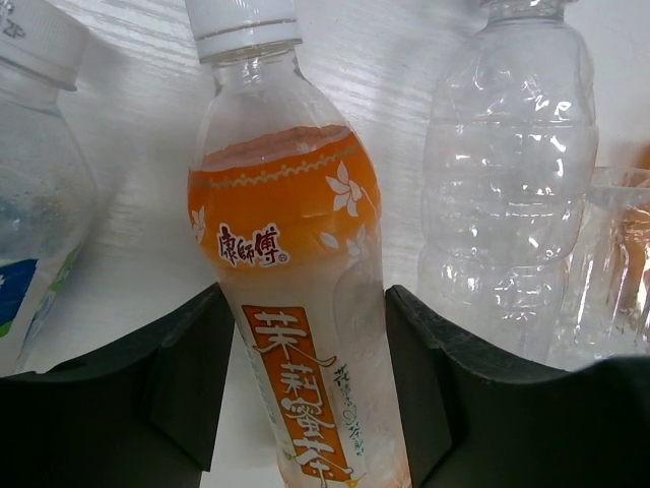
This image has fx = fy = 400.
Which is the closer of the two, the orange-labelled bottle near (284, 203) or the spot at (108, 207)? The orange-labelled bottle near (284, 203)
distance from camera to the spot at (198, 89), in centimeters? 15.0 cm
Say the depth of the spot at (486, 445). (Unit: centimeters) 6.1 cm
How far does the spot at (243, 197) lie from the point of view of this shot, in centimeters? 10.5 cm
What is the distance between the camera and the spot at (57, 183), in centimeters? 11.0 cm
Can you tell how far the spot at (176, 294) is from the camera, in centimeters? 17.2 cm
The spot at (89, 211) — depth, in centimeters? 12.3 cm
